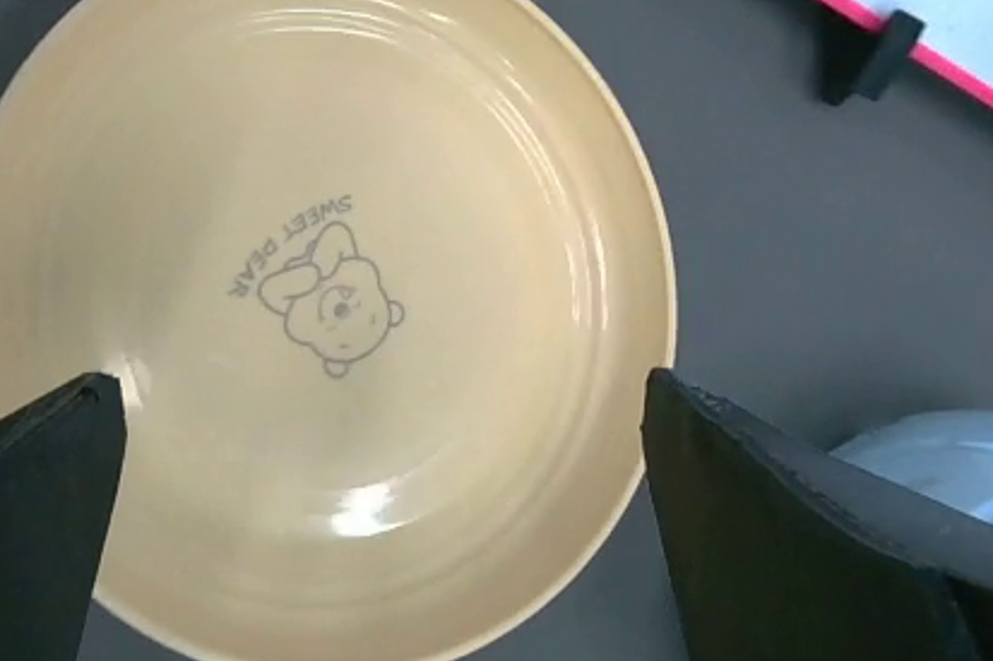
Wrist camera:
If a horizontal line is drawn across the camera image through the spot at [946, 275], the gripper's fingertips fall below it.
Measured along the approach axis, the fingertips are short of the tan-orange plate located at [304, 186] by 10.6 cm.
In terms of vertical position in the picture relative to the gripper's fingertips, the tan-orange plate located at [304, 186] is further up.
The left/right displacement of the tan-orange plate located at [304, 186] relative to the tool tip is 2.1 cm to the left.
